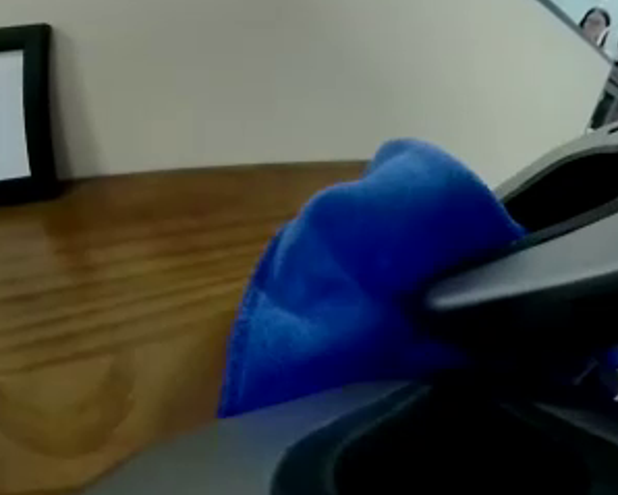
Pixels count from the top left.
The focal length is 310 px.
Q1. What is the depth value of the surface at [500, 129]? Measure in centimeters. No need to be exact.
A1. The surface at [500, 129] sits about 40 cm away.

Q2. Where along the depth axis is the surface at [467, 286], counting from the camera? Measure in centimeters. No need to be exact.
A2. 9 cm from the camera.

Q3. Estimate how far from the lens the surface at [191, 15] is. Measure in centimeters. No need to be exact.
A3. Depth: 21 cm.

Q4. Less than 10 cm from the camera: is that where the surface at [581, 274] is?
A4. yep

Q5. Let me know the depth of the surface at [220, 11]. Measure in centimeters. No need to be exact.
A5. It's 22 cm away.

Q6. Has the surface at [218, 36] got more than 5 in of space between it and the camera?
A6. yep

